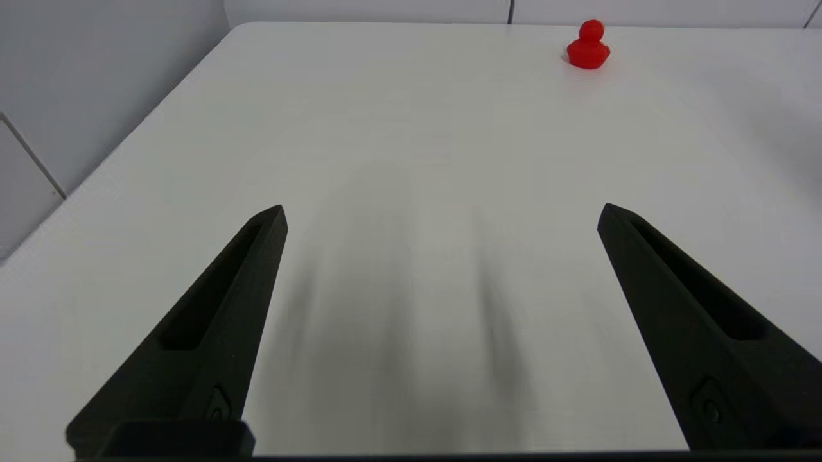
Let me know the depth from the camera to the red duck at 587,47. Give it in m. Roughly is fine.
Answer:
about 0.45 m
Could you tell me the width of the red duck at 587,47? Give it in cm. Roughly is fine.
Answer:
about 4 cm
